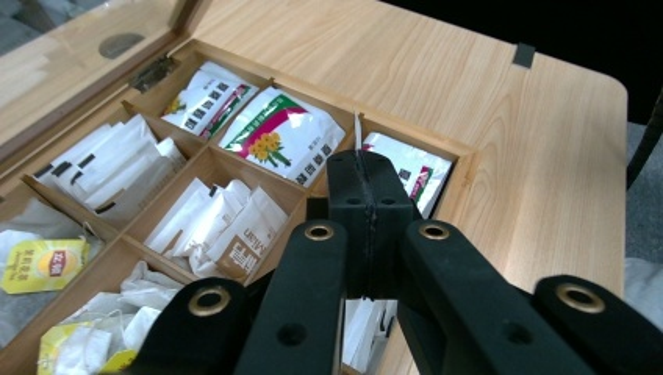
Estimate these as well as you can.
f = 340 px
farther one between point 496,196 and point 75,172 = point 496,196
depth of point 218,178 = 22.1 cm
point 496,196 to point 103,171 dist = 28.6 cm
